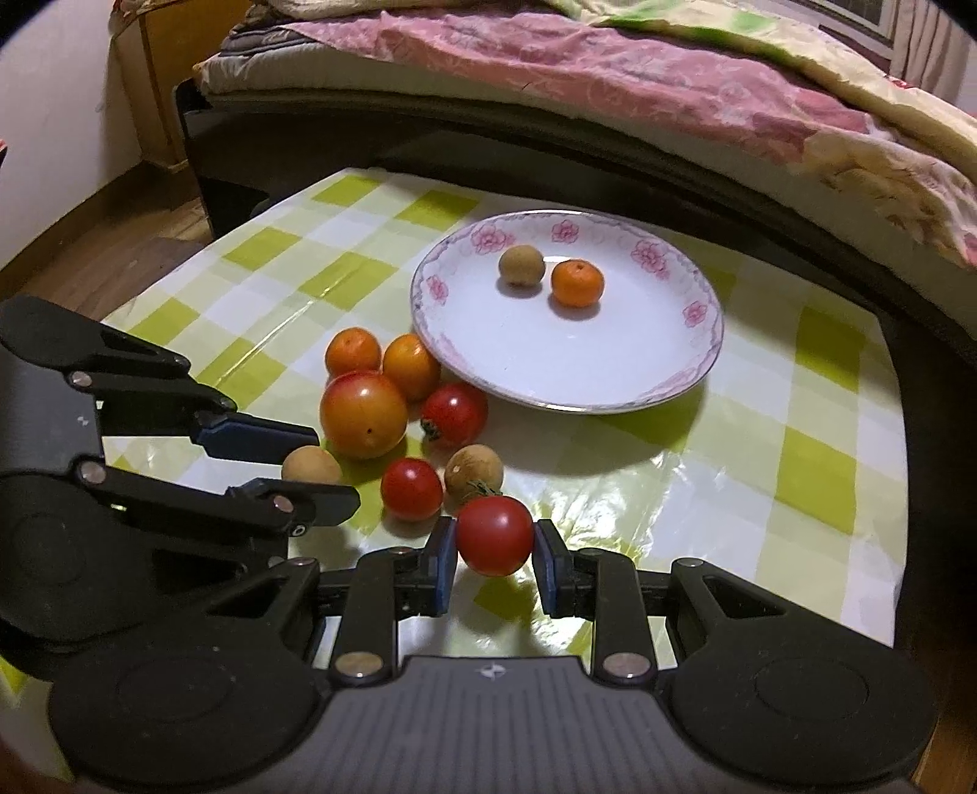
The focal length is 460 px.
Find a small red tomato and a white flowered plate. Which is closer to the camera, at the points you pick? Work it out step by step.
Small red tomato: pixel (493, 535), depth ~ 13.4 cm
White flowered plate: pixel (632, 351), depth ~ 25.6 cm
Depths: 13.4 < 25.6
Closer: small red tomato
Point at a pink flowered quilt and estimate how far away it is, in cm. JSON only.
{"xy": [727, 98], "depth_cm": 21.5}
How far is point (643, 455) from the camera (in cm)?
22.2
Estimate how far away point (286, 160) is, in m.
0.52
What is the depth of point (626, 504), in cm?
20.7
